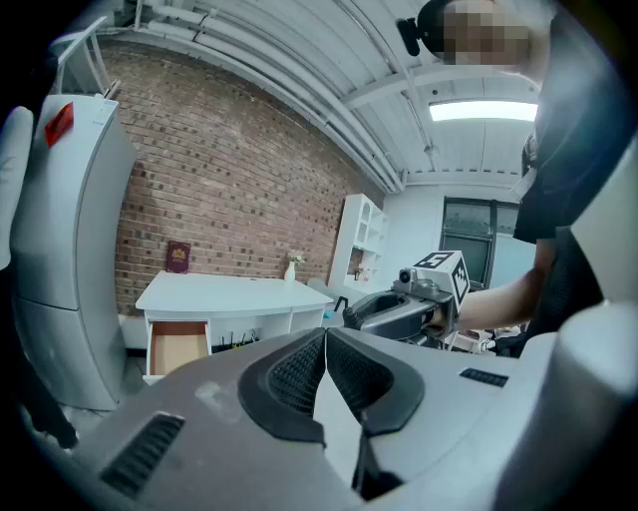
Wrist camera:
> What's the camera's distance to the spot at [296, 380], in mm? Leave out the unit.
66
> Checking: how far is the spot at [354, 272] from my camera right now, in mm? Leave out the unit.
2267
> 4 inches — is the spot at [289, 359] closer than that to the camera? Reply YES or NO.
YES
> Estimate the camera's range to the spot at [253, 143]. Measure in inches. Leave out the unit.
41.5
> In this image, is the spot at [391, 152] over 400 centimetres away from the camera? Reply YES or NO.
NO
